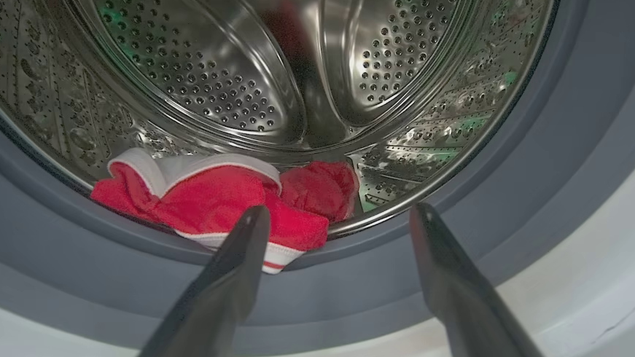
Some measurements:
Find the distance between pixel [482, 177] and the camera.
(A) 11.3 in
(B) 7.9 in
(B) 7.9 in
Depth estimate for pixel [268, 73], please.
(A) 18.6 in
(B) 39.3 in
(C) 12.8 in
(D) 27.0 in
(A) 18.6 in
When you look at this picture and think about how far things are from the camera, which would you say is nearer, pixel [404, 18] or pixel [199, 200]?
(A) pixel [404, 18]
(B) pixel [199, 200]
(B) pixel [199, 200]
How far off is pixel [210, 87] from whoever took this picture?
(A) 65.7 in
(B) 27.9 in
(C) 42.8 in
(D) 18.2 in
(D) 18.2 in
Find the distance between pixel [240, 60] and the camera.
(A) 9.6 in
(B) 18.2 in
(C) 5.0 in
(B) 18.2 in
